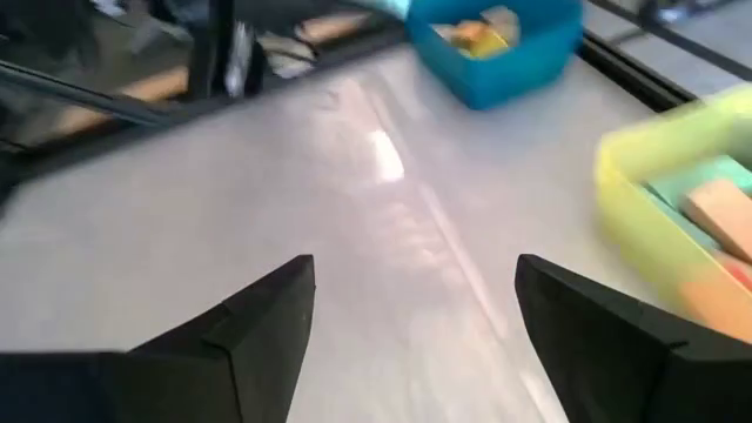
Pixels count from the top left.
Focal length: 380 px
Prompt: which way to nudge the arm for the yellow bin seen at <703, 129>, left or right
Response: right

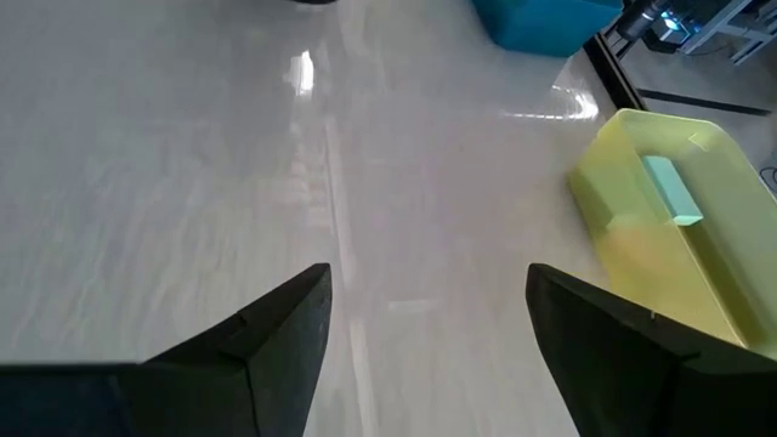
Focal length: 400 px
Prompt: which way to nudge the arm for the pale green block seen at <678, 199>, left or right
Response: right

